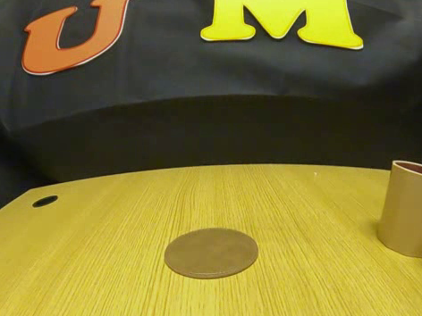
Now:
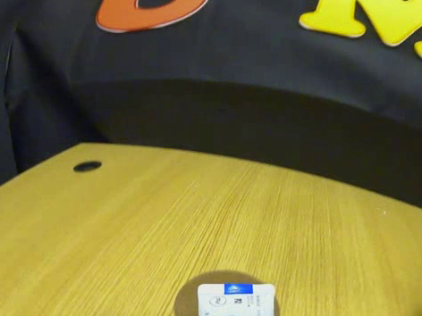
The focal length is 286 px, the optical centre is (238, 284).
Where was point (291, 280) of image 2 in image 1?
[253, 223]
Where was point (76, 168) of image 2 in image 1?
[34, 204]
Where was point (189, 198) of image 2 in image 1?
[147, 197]
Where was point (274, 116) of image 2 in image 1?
[197, 122]
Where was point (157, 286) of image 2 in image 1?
[143, 250]
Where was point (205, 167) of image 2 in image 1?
[151, 177]
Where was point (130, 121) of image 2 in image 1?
[75, 157]
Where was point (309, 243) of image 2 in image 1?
[258, 200]
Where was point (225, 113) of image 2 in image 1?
[155, 130]
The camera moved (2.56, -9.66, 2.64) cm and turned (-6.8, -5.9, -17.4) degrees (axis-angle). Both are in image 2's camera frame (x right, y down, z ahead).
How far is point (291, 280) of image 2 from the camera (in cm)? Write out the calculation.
In image 1: (253, 223)
Lens distortion: too large to triangulate
Estimated depth ≈ 27.3 cm
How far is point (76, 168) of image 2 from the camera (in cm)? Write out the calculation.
In image 1: (34, 204)
Lens distortion: too large to triangulate
Estimated depth ≈ 42.2 cm
